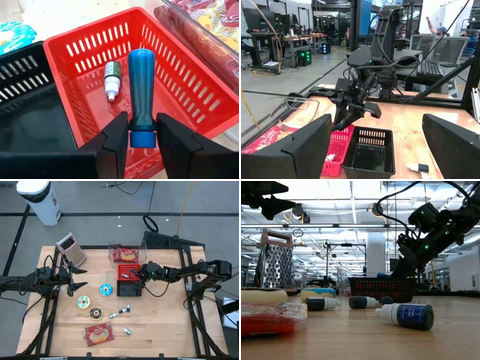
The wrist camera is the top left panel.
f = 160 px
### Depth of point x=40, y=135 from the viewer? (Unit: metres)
Around 0.17 metres.

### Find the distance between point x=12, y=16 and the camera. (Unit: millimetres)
Estimated at 299 millimetres.

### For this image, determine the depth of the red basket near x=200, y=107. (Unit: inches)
Close to 6 inches.

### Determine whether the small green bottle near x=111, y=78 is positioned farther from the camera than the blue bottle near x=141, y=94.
Yes

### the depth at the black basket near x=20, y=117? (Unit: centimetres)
I'd say 18 centimetres.

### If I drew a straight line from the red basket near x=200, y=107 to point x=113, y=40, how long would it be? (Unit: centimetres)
Close to 12 centimetres.

